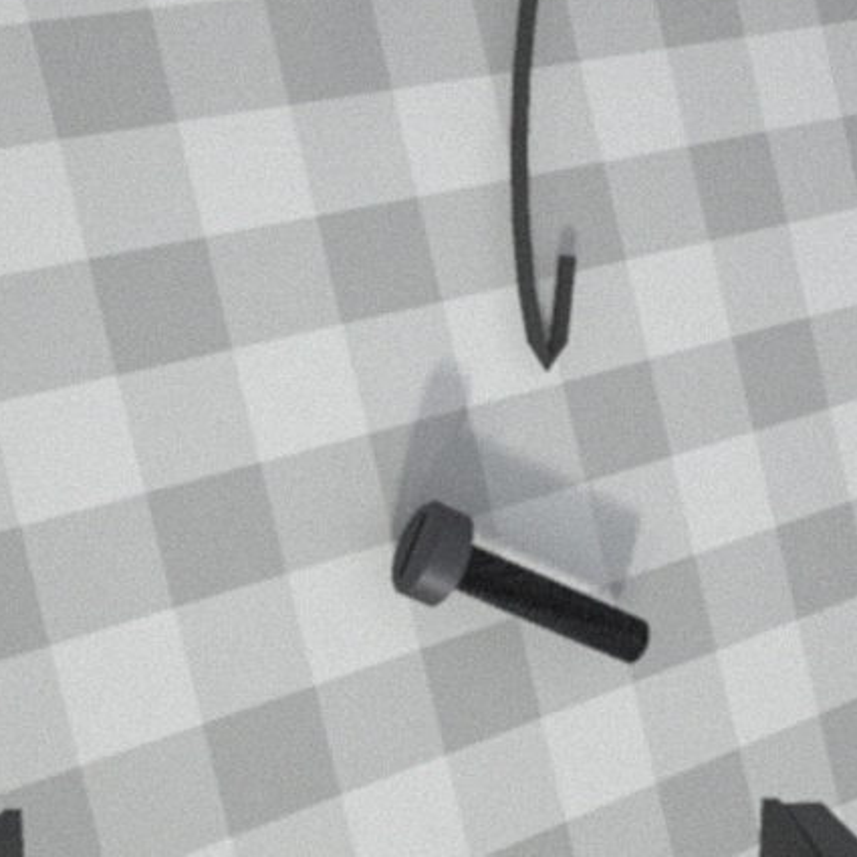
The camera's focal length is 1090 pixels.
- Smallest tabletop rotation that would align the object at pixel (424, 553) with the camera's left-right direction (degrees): 24
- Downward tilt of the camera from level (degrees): 70
